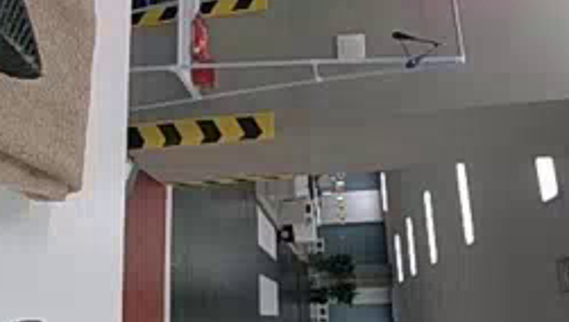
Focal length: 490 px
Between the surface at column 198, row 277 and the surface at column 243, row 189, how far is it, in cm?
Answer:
224.0 cm.
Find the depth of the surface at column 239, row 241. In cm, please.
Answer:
522.2 cm.
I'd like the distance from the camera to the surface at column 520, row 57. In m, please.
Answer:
2.172 m.
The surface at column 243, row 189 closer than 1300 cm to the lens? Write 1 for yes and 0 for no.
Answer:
1
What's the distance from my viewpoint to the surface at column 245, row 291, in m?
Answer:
5.388 m.
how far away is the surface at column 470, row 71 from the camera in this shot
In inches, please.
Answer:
85.8 in.
